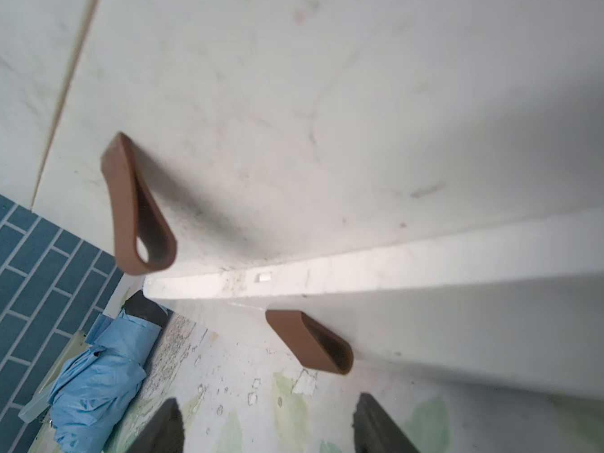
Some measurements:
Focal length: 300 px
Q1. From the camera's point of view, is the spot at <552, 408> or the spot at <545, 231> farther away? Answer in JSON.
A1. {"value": "spot at <552, 408>"}

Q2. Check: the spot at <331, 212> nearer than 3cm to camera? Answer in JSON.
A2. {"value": false}

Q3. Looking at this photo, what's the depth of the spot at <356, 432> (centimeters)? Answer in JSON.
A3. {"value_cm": 9.4}

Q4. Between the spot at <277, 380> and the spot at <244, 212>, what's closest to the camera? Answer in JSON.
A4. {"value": "spot at <244, 212>"}

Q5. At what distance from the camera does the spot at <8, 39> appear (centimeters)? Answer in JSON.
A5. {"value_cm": 5.3}

